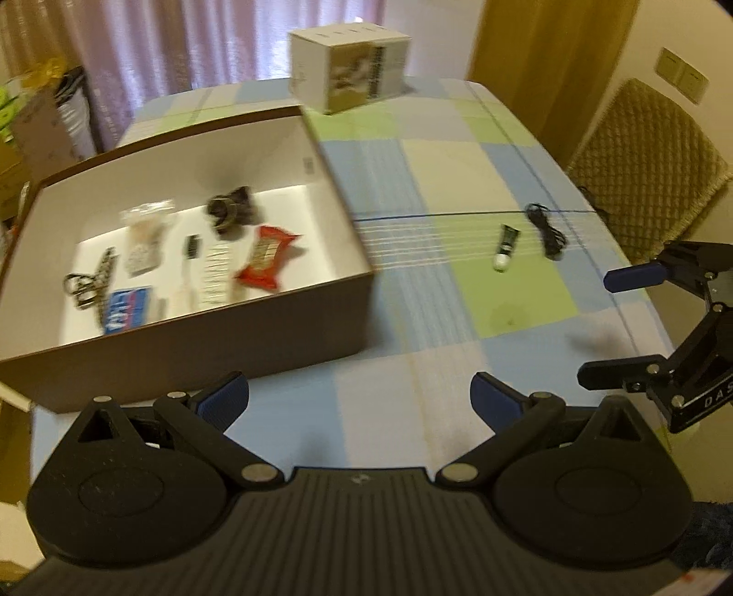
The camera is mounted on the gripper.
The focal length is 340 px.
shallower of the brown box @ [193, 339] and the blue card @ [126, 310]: the brown box
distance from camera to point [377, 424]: 27.5 centimetres
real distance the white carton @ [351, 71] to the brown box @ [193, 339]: 50.5 centimetres
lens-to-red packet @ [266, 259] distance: 33.1 centimetres
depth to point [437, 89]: 65.3 centimetres
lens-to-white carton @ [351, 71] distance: 49.3 centimetres
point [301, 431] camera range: 26.6 centimetres
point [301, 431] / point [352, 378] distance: 6.6 centimetres
